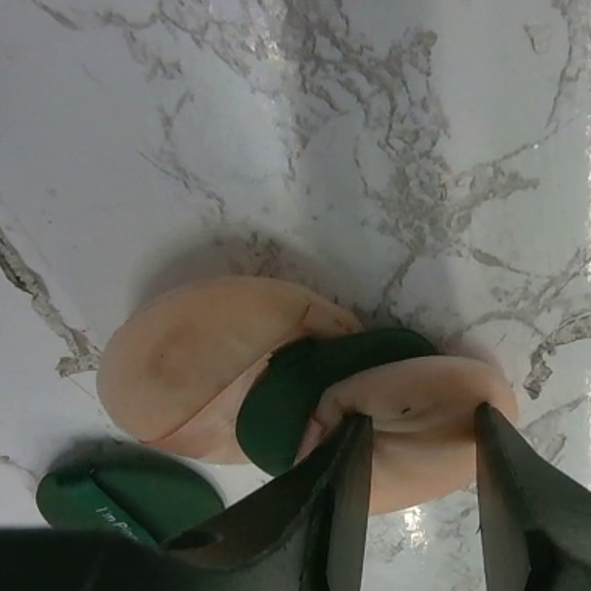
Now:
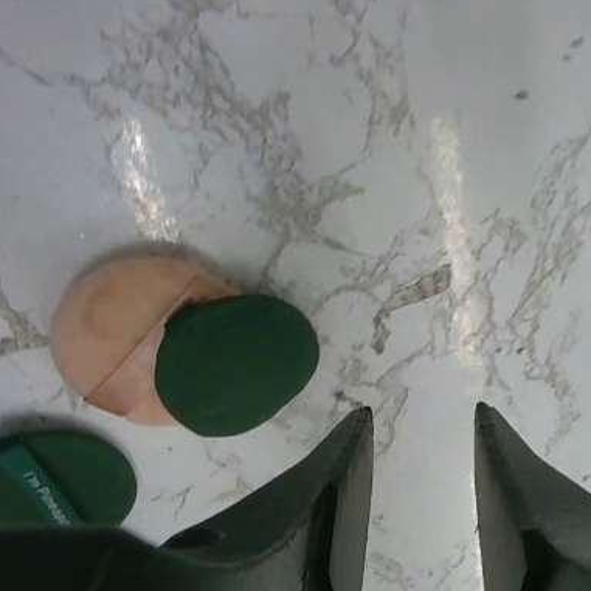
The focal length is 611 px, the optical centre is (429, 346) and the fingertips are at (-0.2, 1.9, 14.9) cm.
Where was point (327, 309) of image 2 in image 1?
[468, 341]
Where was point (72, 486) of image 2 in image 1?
[151, 519]
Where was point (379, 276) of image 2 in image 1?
[546, 302]
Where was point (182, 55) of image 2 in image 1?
out of view
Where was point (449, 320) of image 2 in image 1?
out of view
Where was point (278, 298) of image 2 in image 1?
[402, 326]
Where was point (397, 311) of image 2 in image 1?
[566, 346]
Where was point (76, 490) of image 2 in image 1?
[158, 524]
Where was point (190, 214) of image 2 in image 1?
[283, 214]
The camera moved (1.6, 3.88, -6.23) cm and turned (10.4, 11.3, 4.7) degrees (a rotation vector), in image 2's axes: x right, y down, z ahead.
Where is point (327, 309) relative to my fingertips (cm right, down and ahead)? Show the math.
Same point in image 1: (468, 341)
Lens distortion: small
Without the rotation = (468, 341) rotated by (-10.4, -11.3, -4.7) degrees = (351, 455)
Disparity in y = 455 - 309 = 146 px
Pixels from centre = 455 - 346 = 109 px
Depth = (focal length · move down - pixels from centre · move ahead) / disparity = (611 · 3.88 - 109 · (-6.23)) / 146 = (2370.68 - (-679.07)) / 146 = 3049.75 / 146 = 20.9 cm
Right of the camera = (x - centre x) · depth / focal length = (327 - 429) · 20.9 / 611 = -3.5 cm
Down from the camera = (y - centre y) · depth / focal length = (309 - 346) · 20.9 / 611 = -1.3 cm
From the fingertips = (right, down, depth) - fingertips = (-3.5, -1.3, 20.9) - (-0.2, 1.9, 14.9) = (-3.3, -3.2, 6.0) cm
Is that point where the fingertips would close? no
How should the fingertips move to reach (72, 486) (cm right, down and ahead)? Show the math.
Same point in image 1: (151, 519)
Lens distortion: small
Without the rotation = (151, 519) rotated by (-10.4, -11.3, -4.7) degrees = (-19, 712)
Disparity in y = 712 - 486 = 226 px
Pixels from centre = 712 - 346 = 366 px
Depth = (focal length · move down - pixels from centre · move ahead) / disparity = (611 · 3.88 - 366 · (-6.23)) / 226 = (2370.68 - (-2280.18)) / 226 = 4650.86 / 226 = 20.6 cm
Right of the camera ≈ -12.2 cm
Down from the camera ≈ 4.8 cm
From the fingertips = (right, down, depth) - fingertips = (-12.2, 4.8, 20.6) - (-0.2, 1.9, 14.9) = (-12.0, 2.9, 5.7) cm
Is that point where the fingertips would close? no
